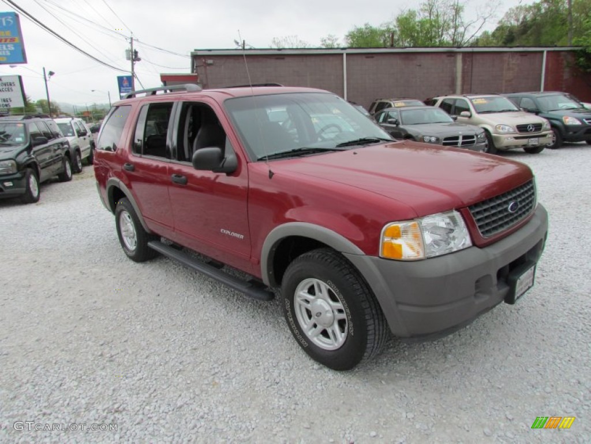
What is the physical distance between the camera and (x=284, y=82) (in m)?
19.9

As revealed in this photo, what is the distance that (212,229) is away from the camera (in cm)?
346

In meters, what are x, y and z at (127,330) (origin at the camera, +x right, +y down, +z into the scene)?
(-1.39, 0.90, 3.43)

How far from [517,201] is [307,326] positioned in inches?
64.7

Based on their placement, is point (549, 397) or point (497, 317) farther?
point (497, 317)

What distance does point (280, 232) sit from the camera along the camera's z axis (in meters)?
2.74

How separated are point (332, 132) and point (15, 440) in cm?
303

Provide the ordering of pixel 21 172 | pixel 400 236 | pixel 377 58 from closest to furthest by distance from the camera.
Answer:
pixel 400 236
pixel 21 172
pixel 377 58

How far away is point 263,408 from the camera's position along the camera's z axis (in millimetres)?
2488

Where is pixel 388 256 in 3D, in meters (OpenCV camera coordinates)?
(0.50, 0.19, 2.24)

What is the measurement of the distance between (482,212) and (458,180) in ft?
0.79

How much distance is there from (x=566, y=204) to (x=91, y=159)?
51.2ft

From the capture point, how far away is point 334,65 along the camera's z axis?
2020 cm

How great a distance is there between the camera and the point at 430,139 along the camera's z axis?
9320mm

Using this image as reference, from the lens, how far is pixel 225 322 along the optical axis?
3.49m

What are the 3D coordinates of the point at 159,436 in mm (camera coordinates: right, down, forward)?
(-761, 1195, 2314)

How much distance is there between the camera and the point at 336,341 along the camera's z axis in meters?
2.70

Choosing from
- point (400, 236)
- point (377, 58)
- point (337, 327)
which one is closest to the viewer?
point (400, 236)

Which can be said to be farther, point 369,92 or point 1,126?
point 369,92

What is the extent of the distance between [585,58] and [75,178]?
24507 mm

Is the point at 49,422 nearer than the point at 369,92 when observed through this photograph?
Yes

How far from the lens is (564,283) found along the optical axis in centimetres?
371

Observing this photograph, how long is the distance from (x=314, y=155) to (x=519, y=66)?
74.8ft
